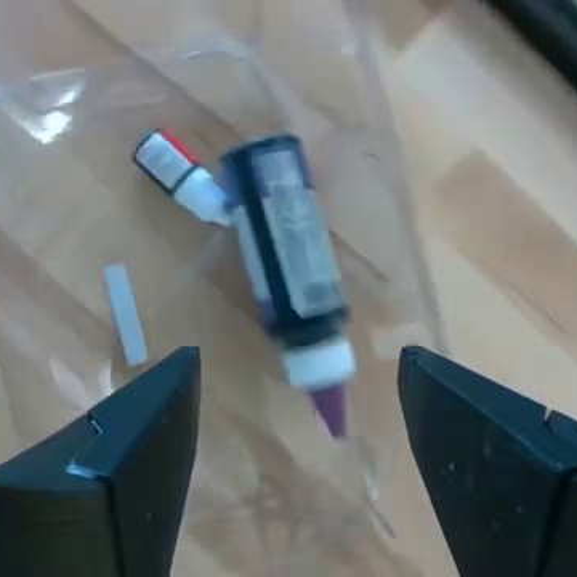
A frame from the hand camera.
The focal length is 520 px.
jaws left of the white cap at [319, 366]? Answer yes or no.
Yes

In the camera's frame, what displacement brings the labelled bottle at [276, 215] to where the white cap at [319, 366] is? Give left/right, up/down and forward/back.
1.7 cm right / 5.6 cm down / 0.7 cm forward

